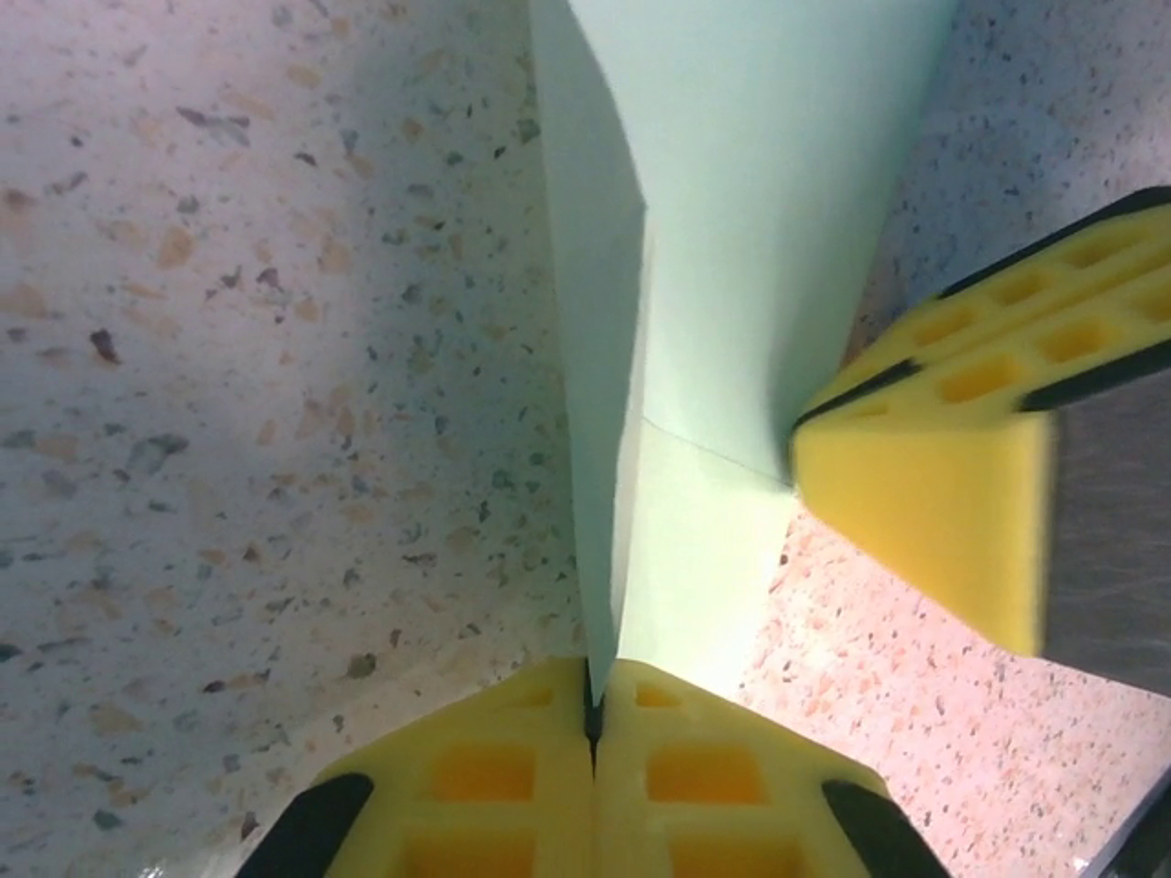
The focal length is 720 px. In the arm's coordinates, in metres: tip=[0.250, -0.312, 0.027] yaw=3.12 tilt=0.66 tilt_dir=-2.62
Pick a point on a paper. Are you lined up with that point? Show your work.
Paper: at (725, 138)
Spot straight below the gripper: (535, 653)
Offset right in the image ≈ 0.031 m
Offset up in the image ≈ 0.077 m
Image right, in the arm's axes = (cos(yaw), sin(yaw)) = (cos(3.12), sin(3.12)) = (-1.000, 0.022)
Image up, in the arm's axes = (-sin(yaw), cos(yaw)) = (-0.022, -1.000)
Move = offset right × image right + offset up × image up = 0.031 × (-1.000, 0.022) + 0.077 × (-0.022, -1.000) = (-0.033, -0.076) m
Goal = tip + move = (0.250, -0.312) + (-0.033, -0.076) = (0.217, -0.388) m
Distance to move = √((-0.033)² + (-0.076)²) = 0.083 m
Lined up (within 0.02 m)? 0.083 ≥ 0.02, so no
